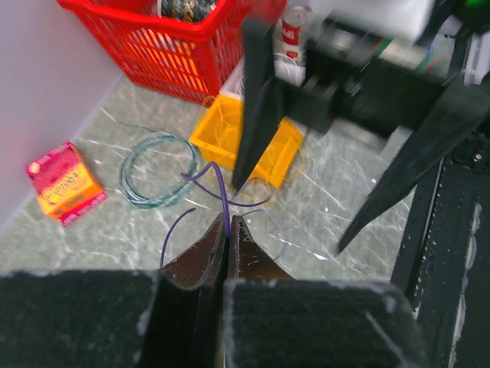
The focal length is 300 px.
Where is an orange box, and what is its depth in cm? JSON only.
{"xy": [69, 191], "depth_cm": 57.4}
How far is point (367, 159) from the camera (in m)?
0.579
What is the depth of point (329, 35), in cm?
18.1
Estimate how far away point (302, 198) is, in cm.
55.9
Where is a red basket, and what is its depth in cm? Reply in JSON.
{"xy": [176, 57], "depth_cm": 53.3}
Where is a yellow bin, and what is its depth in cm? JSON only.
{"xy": [217, 133], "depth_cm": 61.4}
